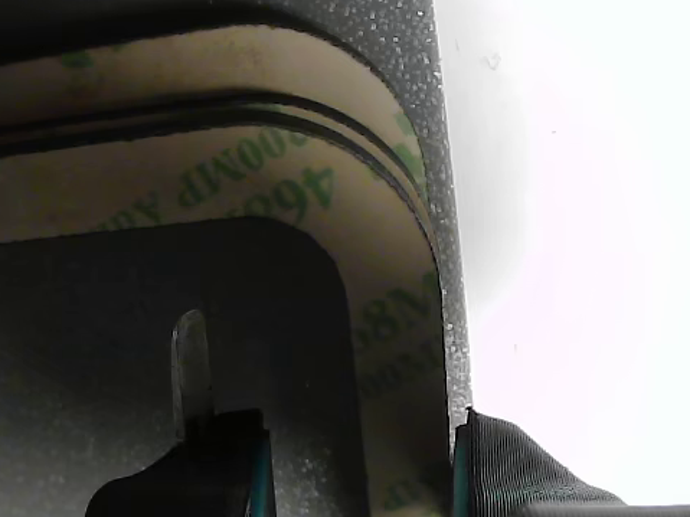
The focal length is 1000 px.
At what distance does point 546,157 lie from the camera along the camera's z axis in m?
0.139

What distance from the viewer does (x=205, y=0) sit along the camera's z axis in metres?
0.127

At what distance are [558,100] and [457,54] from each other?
16 millimetres

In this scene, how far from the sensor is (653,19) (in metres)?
0.131

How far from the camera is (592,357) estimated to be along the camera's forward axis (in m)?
0.151

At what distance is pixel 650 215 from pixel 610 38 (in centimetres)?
2.8

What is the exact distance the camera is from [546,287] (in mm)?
146

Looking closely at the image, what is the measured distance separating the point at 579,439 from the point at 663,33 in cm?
6.7

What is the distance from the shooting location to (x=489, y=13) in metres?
0.131

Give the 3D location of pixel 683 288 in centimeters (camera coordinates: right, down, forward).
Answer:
(5.3, 0.5, 14.7)

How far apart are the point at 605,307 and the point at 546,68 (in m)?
0.038

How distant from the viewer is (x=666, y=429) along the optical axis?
0.156 metres

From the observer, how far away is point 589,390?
153mm

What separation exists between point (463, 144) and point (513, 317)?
1.10 inches

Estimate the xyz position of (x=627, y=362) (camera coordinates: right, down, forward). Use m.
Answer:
(0.044, 0.016, 0.151)

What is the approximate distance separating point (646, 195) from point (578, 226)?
11 millimetres

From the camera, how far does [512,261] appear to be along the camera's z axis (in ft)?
0.473

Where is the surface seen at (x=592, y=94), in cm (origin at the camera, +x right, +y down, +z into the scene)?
(3.5, -2.3, 13.5)
